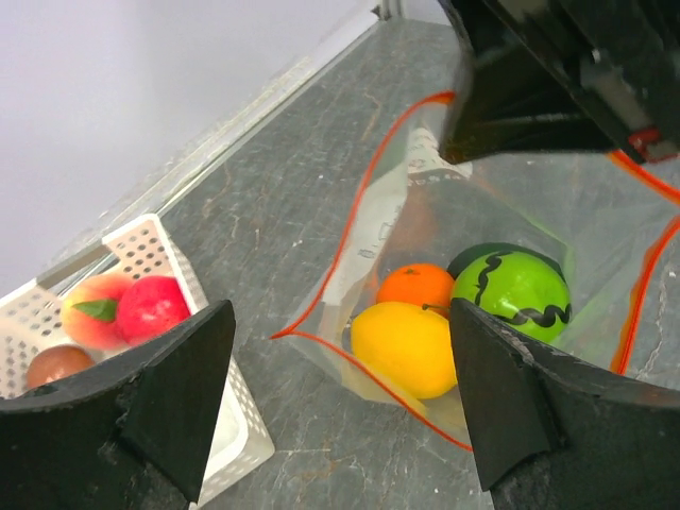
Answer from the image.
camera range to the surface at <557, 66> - 0.109m.
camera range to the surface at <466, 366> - 0.125m.
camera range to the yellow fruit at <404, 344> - 0.275m.
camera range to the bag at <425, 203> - 0.483m.
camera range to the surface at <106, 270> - 0.475m.
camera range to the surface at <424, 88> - 0.605m.
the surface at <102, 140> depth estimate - 0.531m.
